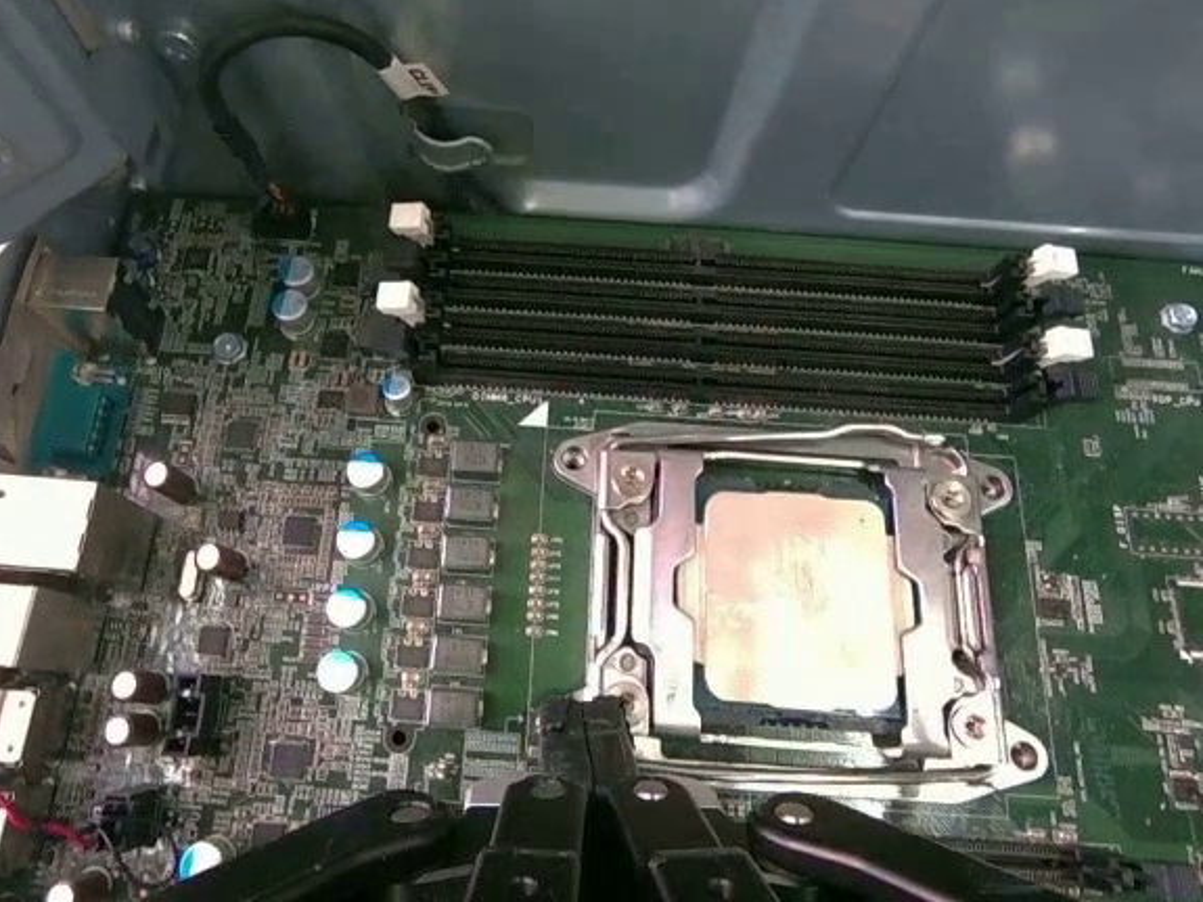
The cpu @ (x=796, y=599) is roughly 4.4 cm across.
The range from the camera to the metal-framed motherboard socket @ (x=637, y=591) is 17.1 cm.
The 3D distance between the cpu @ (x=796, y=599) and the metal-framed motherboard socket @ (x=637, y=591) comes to 3.2 cm.
